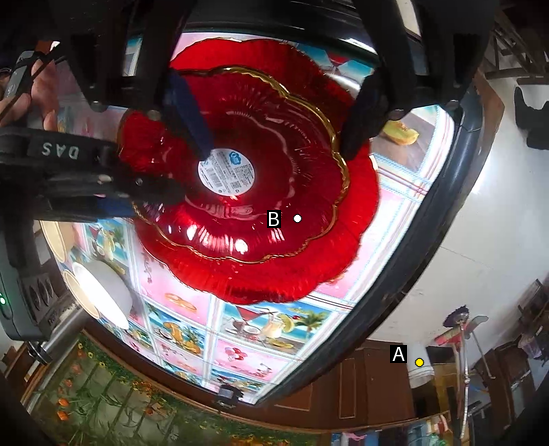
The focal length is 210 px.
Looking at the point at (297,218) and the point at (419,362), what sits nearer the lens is the point at (297,218).
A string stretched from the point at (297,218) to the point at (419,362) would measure 1.83 m.
